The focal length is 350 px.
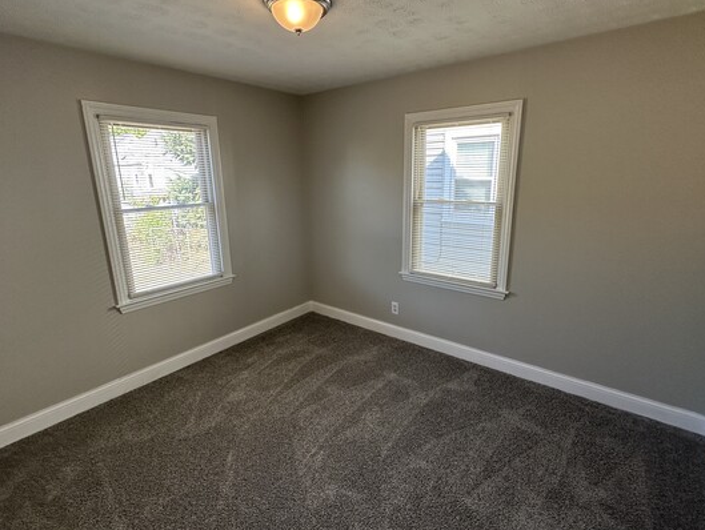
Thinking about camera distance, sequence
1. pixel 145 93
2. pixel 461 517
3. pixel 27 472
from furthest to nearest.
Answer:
pixel 145 93 → pixel 27 472 → pixel 461 517

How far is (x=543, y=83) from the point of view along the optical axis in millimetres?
2345

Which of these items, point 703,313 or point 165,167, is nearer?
point 703,313

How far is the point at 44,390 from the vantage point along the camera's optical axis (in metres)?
2.42

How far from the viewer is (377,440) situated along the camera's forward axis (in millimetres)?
2248

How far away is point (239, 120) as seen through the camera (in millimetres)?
3221

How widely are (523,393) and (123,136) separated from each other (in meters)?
3.48

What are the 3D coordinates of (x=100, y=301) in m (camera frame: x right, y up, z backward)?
(-1.81, -0.26, -2.60)

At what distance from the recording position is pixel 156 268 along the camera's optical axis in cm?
288

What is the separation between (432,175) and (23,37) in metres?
2.84

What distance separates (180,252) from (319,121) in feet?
6.16

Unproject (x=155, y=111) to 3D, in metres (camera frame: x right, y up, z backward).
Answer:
(-1.48, 1.16, -2.66)

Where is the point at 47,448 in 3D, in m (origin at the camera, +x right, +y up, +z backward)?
(-1.87, -1.12, -2.25)

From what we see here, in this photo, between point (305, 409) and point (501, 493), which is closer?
point (501, 493)

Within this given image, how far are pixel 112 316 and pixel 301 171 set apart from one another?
225cm

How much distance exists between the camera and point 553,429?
2289mm

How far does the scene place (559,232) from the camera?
2.48m

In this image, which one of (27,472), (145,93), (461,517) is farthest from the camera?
(145,93)

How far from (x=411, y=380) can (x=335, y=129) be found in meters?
2.47

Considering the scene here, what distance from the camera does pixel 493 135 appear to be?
2637 millimetres

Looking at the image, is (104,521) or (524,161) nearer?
(104,521)

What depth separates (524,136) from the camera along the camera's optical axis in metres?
2.48

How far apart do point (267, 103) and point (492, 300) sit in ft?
9.09
